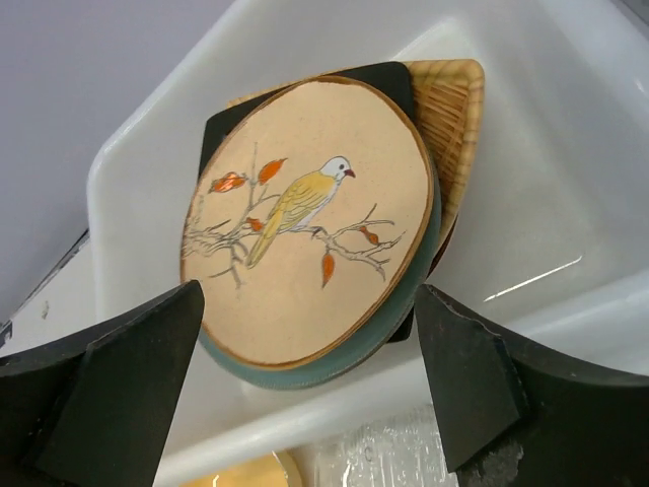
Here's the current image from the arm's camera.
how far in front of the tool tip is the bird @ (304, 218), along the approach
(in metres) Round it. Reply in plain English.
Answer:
To be level with the bird @ (304, 218), the gripper must still advance 0.11 m.
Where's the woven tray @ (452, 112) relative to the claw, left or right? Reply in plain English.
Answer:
In the photo, the woven tray @ (452, 112) is found to the right of the gripper.
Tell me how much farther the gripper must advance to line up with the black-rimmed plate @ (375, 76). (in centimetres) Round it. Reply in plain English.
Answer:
The black-rimmed plate @ (375, 76) lies ahead of the gripper tips, along the gripper axis, by 19 cm.
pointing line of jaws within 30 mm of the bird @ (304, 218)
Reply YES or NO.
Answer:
NO
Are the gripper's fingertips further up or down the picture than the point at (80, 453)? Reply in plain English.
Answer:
In the picture, the gripper's fingertips appear further up.
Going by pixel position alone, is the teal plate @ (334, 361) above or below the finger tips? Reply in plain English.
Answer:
In the image, the teal plate @ (334, 361) is below the finger tips.
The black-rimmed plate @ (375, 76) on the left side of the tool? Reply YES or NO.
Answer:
NO
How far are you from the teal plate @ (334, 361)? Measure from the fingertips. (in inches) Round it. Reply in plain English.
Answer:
The distance from the fingertips to the teal plate @ (334, 361) is 4 in.
